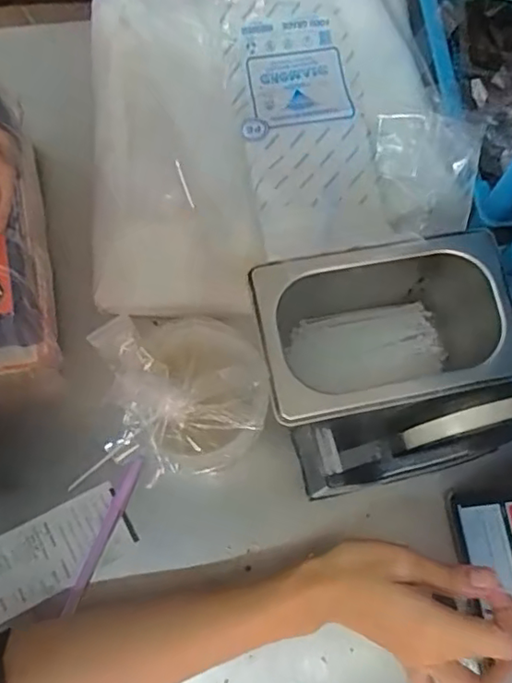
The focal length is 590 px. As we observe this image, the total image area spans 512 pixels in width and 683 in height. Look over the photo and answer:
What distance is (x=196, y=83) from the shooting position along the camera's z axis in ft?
1.677

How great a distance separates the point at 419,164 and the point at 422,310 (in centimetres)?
12.1

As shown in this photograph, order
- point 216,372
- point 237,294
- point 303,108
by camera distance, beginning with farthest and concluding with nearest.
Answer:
point 303,108
point 237,294
point 216,372

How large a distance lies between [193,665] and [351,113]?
428mm

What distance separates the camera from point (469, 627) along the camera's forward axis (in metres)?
0.318

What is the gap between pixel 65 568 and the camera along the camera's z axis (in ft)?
1.424

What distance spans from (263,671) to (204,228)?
335 mm

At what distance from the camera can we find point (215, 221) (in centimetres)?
47.4

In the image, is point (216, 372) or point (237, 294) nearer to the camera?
point (216, 372)

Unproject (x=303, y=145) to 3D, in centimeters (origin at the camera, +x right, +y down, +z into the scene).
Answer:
(4.0, -15.6, 48.8)

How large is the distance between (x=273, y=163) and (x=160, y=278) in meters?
0.128

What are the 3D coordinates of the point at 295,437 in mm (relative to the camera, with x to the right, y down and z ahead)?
(33, 78, 462)

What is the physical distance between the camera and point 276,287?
39.5cm

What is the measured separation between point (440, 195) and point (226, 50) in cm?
21.2

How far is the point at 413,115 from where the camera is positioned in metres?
0.491

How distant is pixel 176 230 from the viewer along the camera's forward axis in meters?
0.484

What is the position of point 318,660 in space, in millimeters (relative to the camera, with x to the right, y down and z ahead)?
(47, 236, 417)

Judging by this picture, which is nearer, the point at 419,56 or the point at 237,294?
the point at 237,294

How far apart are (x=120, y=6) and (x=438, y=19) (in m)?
0.274

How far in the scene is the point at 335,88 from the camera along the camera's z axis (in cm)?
51.8

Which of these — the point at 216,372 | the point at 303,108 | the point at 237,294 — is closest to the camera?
the point at 216,372

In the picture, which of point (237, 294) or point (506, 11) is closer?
point (237, 294)

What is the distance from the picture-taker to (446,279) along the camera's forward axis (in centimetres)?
43.6
